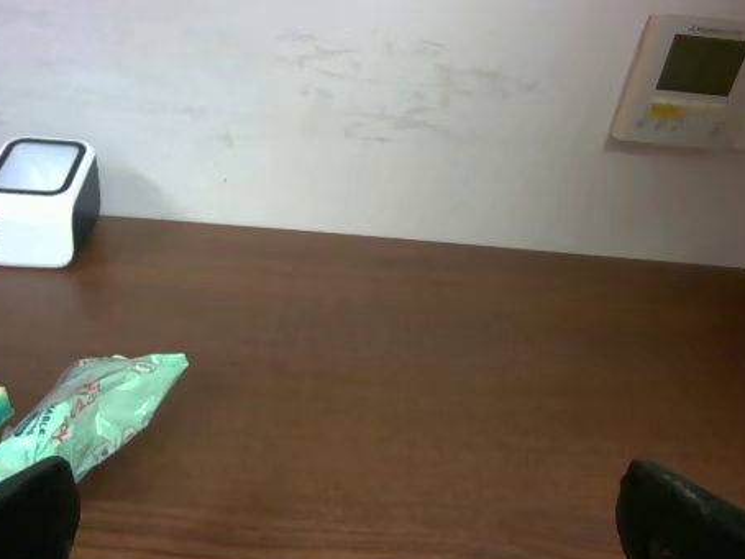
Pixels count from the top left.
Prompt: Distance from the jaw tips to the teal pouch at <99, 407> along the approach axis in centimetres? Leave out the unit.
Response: 16.4

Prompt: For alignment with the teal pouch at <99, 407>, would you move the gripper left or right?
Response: left

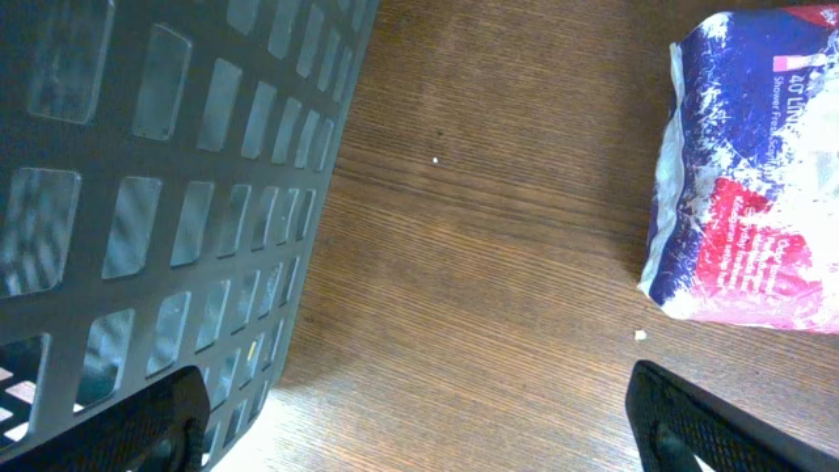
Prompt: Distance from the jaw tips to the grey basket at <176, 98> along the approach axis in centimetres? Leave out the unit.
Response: 4.6

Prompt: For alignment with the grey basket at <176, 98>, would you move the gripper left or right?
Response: left

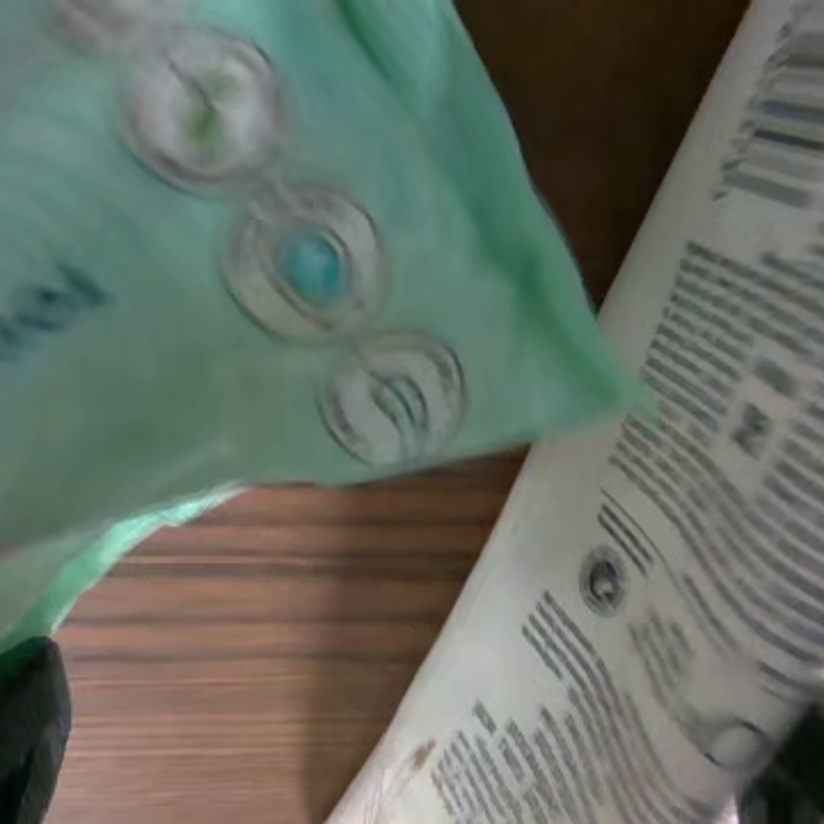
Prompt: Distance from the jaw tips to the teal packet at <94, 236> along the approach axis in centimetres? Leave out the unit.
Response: 1.1

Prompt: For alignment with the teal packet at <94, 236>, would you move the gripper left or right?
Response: left

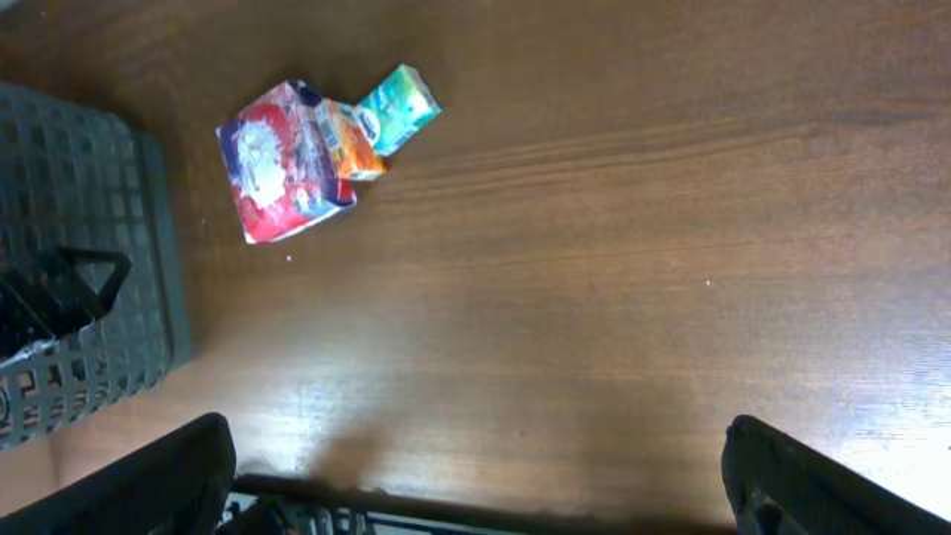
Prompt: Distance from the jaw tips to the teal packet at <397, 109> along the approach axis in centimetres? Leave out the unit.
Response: 40.0

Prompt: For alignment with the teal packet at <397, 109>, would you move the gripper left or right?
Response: left

